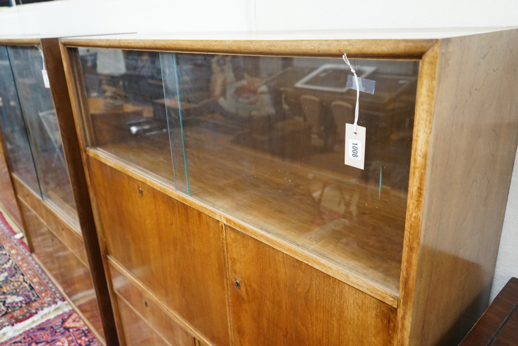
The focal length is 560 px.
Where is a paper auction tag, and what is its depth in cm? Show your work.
Location: (355, 146)
Edges: (353, 125), (356, 167)
Size in pixels = √((356 - 353)² + (167 - 125)²) = 42 px
True size ≈ 7.4 cm
Distance = focal length × true size / size in pixels = 560 × 7.4 / 42 = 98.7 cm
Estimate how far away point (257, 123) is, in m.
1.238
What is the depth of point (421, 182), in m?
0.828
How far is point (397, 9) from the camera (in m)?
1.182
